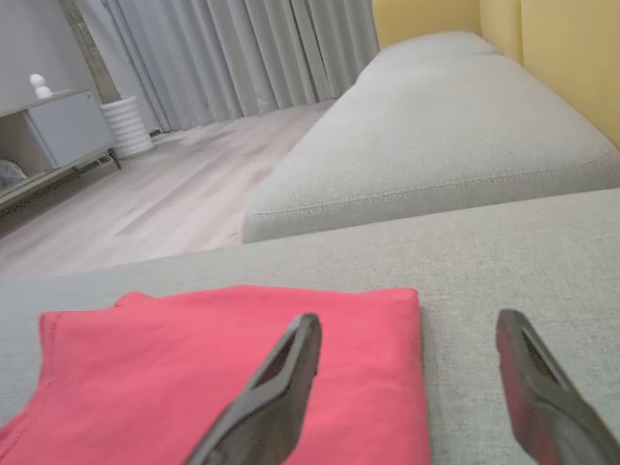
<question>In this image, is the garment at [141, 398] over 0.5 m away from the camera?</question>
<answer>no</answer>
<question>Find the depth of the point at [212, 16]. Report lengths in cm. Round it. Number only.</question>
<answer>368</answer>
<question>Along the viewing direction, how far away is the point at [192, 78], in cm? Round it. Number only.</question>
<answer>391</answer>
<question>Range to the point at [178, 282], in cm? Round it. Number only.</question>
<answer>39</answer>
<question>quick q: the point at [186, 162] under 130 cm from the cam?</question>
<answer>no</answer>
